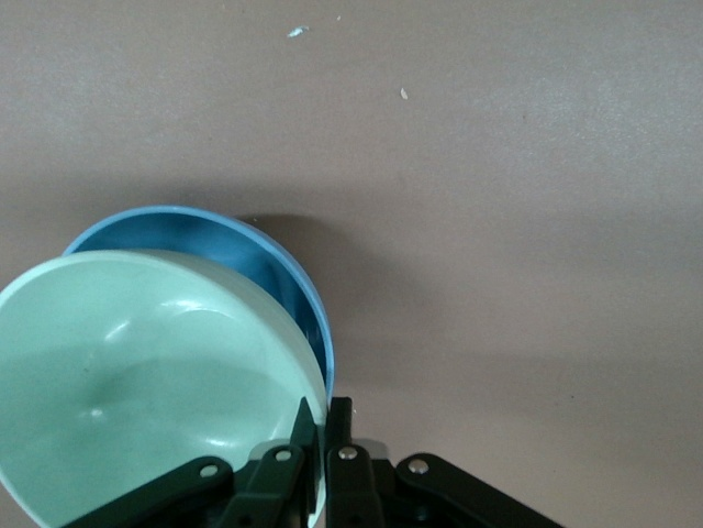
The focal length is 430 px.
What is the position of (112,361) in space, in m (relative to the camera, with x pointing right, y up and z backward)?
(-0.104, -0.041, -0.181)

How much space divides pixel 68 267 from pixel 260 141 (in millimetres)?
108

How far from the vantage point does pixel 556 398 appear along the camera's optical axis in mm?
226

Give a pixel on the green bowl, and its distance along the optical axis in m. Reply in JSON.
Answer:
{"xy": [154, 375], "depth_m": 0.187}

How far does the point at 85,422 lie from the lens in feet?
0.58

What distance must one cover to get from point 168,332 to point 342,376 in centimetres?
9.7

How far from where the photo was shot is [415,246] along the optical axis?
216mm

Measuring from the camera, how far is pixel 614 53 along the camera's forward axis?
18.5cm

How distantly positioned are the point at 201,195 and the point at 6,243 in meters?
0.12

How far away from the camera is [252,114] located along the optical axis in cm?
21.0

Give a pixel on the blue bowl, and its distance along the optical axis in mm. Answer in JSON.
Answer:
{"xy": [264, 264], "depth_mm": 218}

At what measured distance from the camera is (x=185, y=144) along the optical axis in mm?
217

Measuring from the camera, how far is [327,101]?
204mm

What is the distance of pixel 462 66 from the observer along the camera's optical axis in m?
0.19

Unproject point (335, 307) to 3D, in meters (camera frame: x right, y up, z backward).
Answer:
(-0.010, -0.022, -0.228)

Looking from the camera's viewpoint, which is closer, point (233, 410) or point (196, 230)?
point (233, 410)

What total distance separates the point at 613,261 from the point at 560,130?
0.07 meters

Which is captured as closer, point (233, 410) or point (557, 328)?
point (233, 410)

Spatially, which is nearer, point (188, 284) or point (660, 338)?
point (188, 284)
